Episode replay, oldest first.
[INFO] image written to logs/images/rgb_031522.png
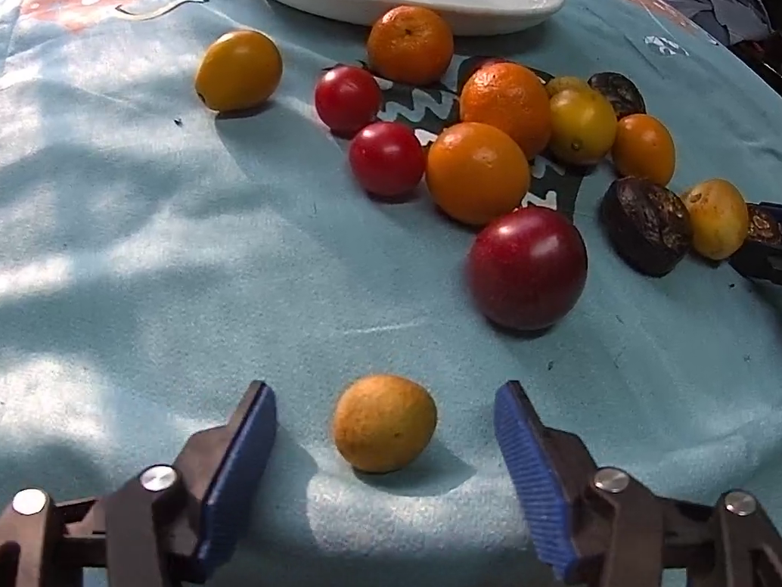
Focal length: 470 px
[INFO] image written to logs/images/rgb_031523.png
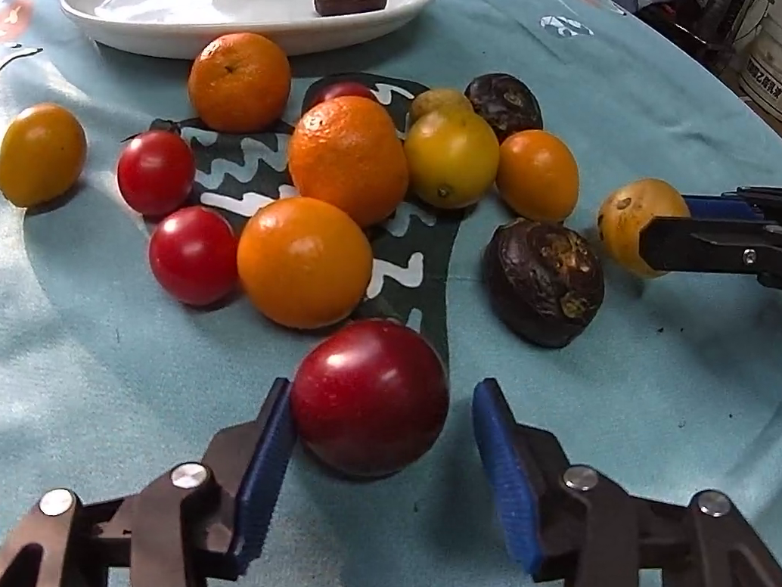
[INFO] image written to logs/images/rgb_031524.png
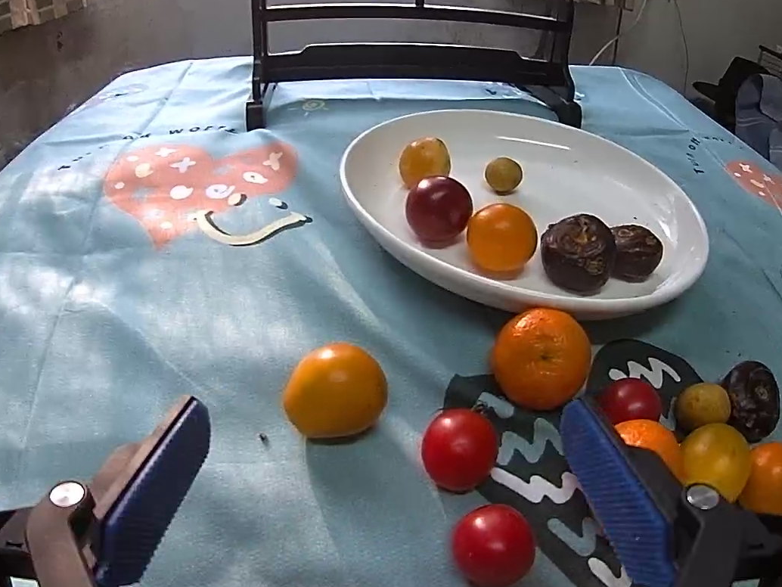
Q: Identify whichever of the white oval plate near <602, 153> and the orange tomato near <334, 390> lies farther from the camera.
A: the white oval plate
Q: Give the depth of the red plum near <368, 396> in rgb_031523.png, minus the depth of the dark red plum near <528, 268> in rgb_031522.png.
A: -3.4 centimeters
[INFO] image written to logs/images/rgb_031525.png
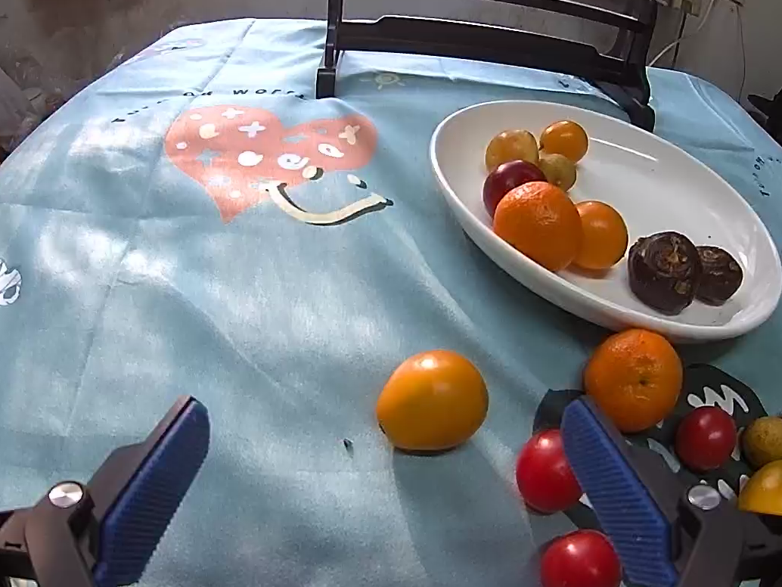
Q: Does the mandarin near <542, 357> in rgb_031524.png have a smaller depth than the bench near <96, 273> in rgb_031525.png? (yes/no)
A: yes
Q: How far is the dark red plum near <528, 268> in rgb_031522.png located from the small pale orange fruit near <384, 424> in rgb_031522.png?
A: around 6.2 centimeters
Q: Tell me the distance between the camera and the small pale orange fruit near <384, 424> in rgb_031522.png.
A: around 10.6 centimeters
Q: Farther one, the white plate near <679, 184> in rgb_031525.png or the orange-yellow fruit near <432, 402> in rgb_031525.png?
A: the white plate
